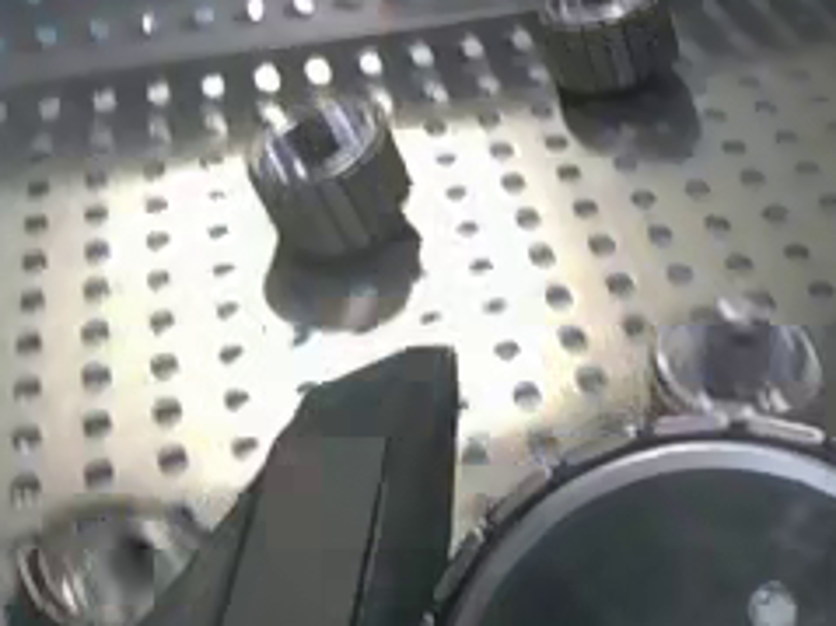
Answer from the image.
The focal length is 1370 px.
Operator: Give me the width of the silver roller near column 330, row 180, please.
Robot: Side to side, the width of the silver roller near column 330, row 180 is about 33 mm.
Operator: In this picture, how far from the camera is the silver roller near column 330, row 180?
Robot: The silver roller near column 330, row 180 is at a depth of 311 mm.
